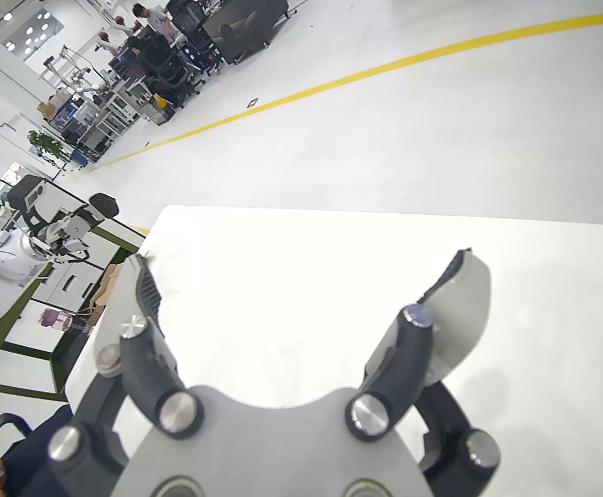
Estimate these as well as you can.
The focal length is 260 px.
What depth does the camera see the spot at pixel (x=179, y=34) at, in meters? Approximately 3.024m.
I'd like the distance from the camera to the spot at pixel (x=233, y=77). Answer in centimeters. Approximately 304.6cm.
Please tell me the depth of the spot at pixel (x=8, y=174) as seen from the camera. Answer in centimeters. Approximately 346.7cm.
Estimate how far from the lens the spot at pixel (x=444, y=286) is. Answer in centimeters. Approximately 8.1cm.
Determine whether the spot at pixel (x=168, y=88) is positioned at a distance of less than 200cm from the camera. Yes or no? No.
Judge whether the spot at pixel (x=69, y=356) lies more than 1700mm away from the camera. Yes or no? No.
